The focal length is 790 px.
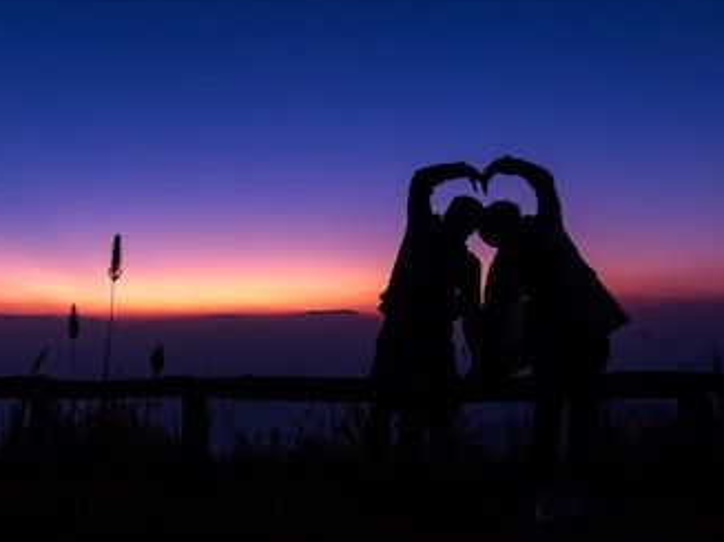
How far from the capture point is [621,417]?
22.8 feet

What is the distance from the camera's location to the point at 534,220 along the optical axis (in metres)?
4.92

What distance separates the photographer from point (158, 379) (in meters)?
6.15

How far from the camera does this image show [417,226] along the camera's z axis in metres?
5.10

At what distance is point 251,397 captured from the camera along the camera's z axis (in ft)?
19.8

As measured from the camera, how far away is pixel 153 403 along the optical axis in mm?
6627

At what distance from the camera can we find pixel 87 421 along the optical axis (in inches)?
262

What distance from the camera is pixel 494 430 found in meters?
7.28

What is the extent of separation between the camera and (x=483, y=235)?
501 cm
